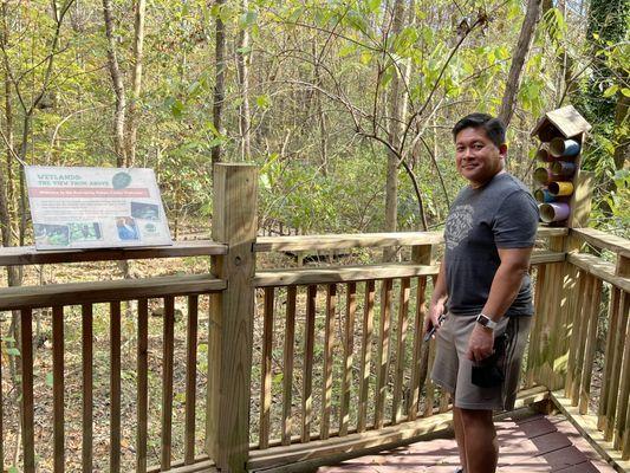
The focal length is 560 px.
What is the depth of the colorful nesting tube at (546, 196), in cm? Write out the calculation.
Opposite edges: (534, 195), (555, 195)
True span: about 11.8 cm
Span in pixels = 555 - 534 = 21 px
Depth = focal length * true span / span in pixels = 560 * 11.8 / 21 = 314.7 cm
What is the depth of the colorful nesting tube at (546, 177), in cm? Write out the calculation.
Opposite edges: (533, 176), (556, 176)
True span: about 13.0 cm
Span in pixels = 556 - 533 = 23 px
Depth = focal length * true span / span in pixels = 560 * 13.0 / 23 = 316.5 cm
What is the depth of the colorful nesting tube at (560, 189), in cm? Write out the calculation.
Opposite edges: (548, 188), (574, 188)
True span: about 14.2 cm
Span in pixels = 574 - 548 = 26 px
Depth = focal length * true span / span in pixels = 560 * 14.2 / 26 = 305.8 cm
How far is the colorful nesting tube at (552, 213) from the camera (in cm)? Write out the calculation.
Opposite edges: (539, 212), (570, 212)
True span: about 16.9 cm
Span in pixels = 570 - 539 = 31 px
Depth = focal length * true span / span in pixels = 560 * 16.9 / 31 = 305.3 cm
